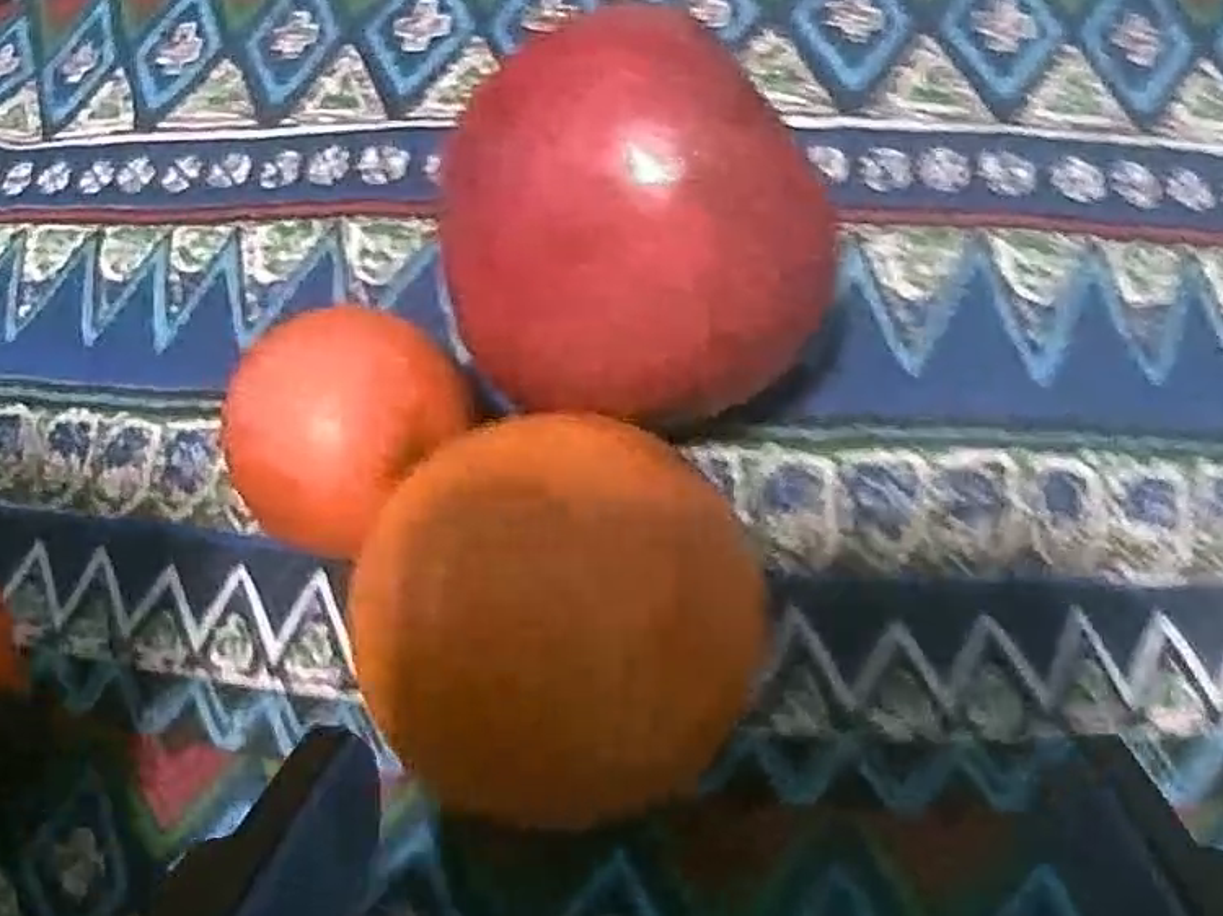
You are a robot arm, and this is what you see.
### A graduated filter darkens the photo progressively toward its top edge. Which of the large bright orange at (558, 625) or the red fruit at (341, 396) gets darkened more?
The red fruit

### Sweeping across the picture rightward, which of the red fruit at (341, 396) or the large bright orange at (558, 625) gets touched last?
The large bright orange

### A bar sliding in from the right side of the image would reach which one last, the red fruit at (341, 396) or the red apple at (631, 227)?
The red fruit

### A scanner reads this picture one horizontal line at a time, beginning with the bottom line. Which of the red fruit at (341, 396) or the large bright orange at (558, 625) does it reach first?
The large bright orange

